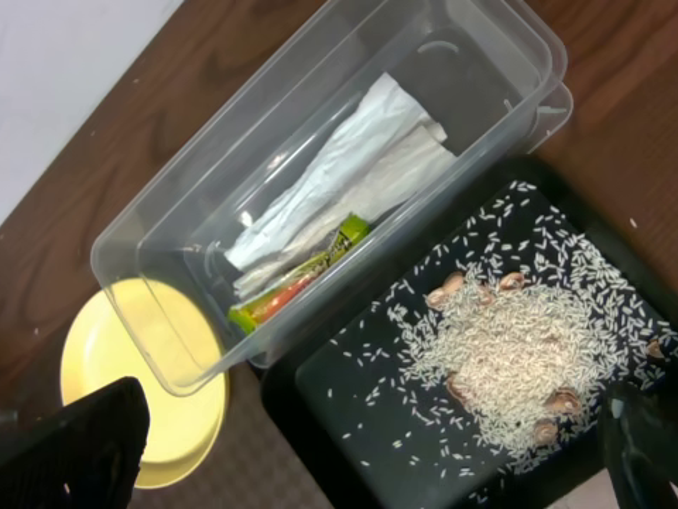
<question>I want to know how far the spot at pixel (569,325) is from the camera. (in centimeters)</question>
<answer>31.0 cm</answer>
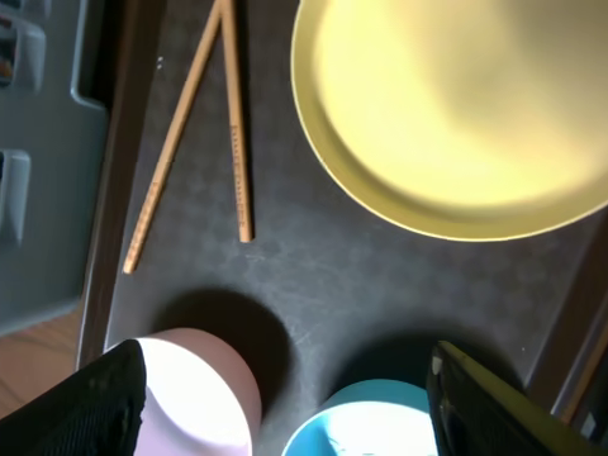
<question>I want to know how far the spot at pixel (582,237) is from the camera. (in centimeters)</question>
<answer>21.6 cm</answer>
